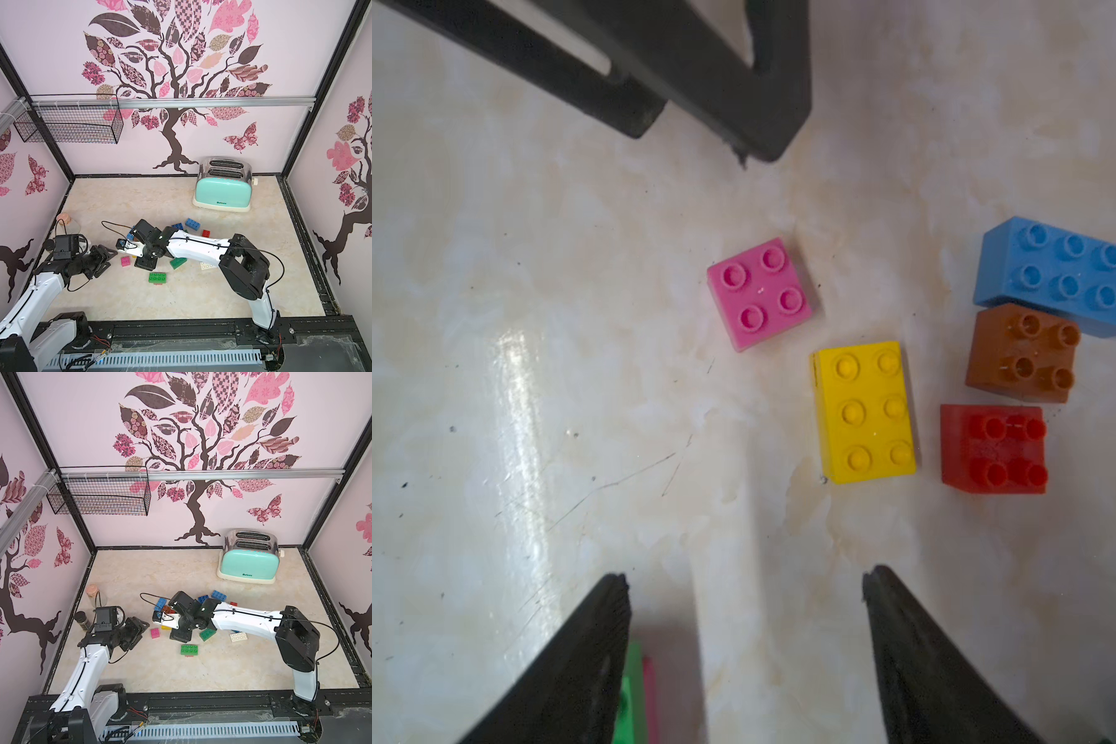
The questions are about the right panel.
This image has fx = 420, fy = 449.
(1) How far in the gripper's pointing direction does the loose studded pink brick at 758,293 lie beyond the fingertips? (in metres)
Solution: About 0.091 m.
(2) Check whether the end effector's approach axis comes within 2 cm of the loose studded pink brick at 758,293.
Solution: No.
